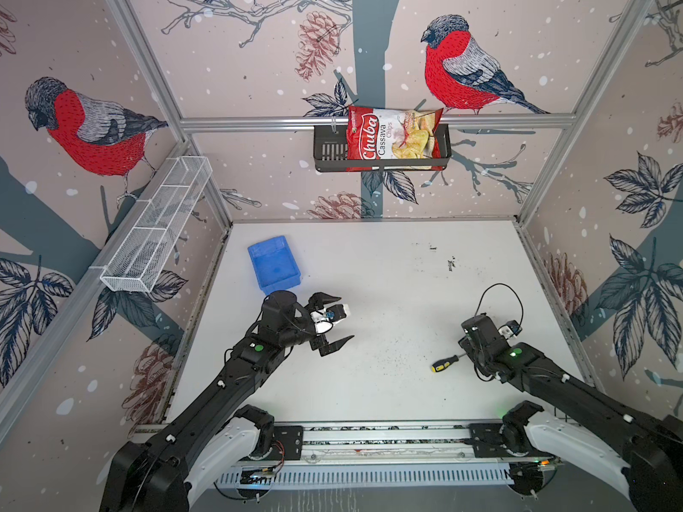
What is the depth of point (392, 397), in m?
0.835
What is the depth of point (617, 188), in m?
0.803
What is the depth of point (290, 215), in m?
1.262
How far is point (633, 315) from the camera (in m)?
0.772
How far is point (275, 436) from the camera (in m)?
0.760
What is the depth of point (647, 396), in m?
0.743
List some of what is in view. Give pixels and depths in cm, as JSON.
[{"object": "red cassava chips bag", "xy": [372, 133], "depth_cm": 88.9}]
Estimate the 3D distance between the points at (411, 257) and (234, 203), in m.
0.715
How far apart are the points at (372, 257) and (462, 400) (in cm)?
51.9
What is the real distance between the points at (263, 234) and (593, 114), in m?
1.151
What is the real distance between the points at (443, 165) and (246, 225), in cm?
79.5
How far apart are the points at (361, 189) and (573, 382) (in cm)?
86.5
